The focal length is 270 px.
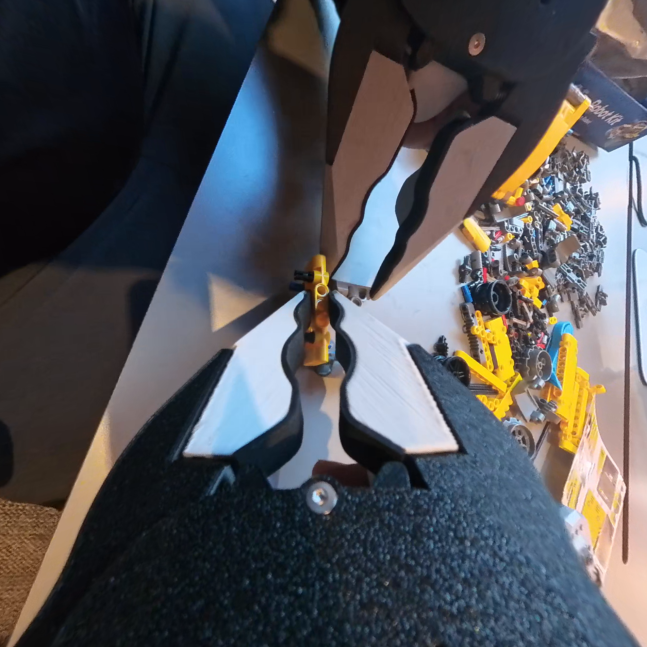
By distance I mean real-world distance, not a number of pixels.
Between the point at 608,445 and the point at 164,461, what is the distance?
51.8 cm

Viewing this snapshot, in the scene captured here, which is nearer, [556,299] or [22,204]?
[22,204]

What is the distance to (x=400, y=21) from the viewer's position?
99 mm

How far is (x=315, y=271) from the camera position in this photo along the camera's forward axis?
0.142 m

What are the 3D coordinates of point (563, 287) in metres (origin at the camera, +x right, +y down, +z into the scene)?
(0.286, -0.043, 0.326)

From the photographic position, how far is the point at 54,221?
0.177 m

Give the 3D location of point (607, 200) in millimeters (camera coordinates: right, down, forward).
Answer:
(436, -189, 420)

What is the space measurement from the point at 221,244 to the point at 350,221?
0.073 m

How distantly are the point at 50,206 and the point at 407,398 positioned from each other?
23.1 centimetres

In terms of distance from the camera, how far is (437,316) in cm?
22.9

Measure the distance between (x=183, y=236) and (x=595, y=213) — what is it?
52.1 cm

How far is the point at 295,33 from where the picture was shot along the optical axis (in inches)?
7.31

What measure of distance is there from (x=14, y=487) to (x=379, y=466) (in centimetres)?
27.5

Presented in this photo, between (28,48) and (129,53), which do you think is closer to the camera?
(28,48)

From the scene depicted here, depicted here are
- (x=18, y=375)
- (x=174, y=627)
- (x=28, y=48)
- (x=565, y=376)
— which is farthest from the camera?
(x=565, y=376)

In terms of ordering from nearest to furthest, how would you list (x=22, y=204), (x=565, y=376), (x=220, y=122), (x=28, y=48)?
1. (x=28, y=48)
2. (x=22, y=204)
3. (x=220, y=122)
4. (x=565, y=376)

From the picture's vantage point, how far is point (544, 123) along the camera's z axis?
11.6 centimetres

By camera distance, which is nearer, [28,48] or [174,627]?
[174,627]

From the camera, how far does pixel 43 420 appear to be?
185mm

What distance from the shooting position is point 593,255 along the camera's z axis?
363mm

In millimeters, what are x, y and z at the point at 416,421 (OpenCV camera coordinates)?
(24, 25, 71)

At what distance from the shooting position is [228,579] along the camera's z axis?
0.138 ft

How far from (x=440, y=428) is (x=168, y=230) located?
0.243m
